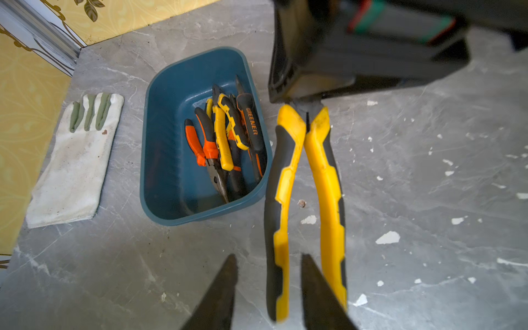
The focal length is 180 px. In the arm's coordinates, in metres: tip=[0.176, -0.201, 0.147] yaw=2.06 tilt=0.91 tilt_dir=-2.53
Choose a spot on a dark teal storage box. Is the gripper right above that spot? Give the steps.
Dark teal storage box: pixel (180, 198)
Going straight down, the gripper lands at: (265, 263)
Gap right in the image ≈ -0.149 m
Gap up in the image ≈ 0.071 m
Image right, in the arm's axes = (cos(yaw), sin(yaw)) = (cos(2.06), sin(2.06)) = (-0.470, 0.883)
Image up, in the arm's axes = (-sin(yaw), cos(yaw)) = (-0.883, -0.470)
Move = gap right × image right + gap up × image up = -0.149 × (-0.470, 0.883) + 0.071 × (-0.883, -0.470) = (0.007, -0.165) m
New position = tip + move = (0.176, -0.201) + (0.007, -0.165) = (0.183, -0.366) m
Distance to move = √(0.007² + (-0.165)²) = 0.165 m
Lined up (within 0.02 m)? 0.165 ≥ 0.02, so no
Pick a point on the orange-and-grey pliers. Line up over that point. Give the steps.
Orange-and-grey pliers: pixel (206, 153)
Going straight down, the gripper lands at: (265, 263)
Gap right in the image ≈ -0.104 m
Gap up in the image ≈ 0.126 m
Image right, in the arm's axes = (cos(yaw), sin(yaw)) = (cos(2.06), sin(2.06)) = (-0.470, 0.883)
Image up, in the arm's axes = (-sin(yaw), cos(yaw)) = (-0.883, -0.470)
Move = gap right × image right + gap up × image up = -0.104 × (-0.470, 0.883) + 0.126 × (-0.883, -0.470) = (-0.062, -0.151) m
New position = tip + move = (0.176, -0.201) + (-0.062, -0.151) = (0.114, -0.352) m
Distance to move = √((-0.062)² + (-0.151)²) = 0.163 m
Lined up before moving (within 0.02 m)? 0.163 ≥ 0.02, so no
